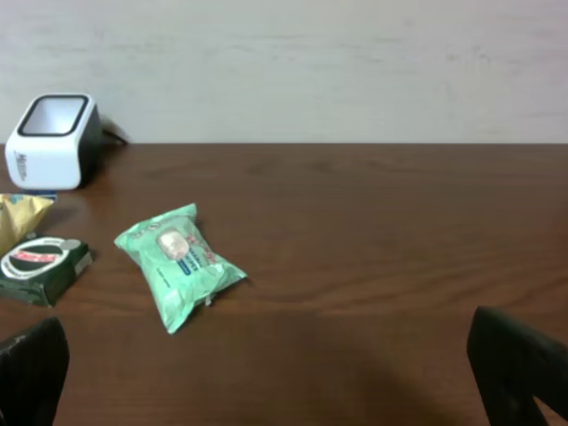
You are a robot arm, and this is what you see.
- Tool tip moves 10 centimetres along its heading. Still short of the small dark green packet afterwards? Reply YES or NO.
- YES
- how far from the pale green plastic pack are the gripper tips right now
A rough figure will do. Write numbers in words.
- twenty-three centimetres
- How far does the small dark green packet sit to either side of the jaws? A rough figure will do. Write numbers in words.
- left: nineteen centimetres
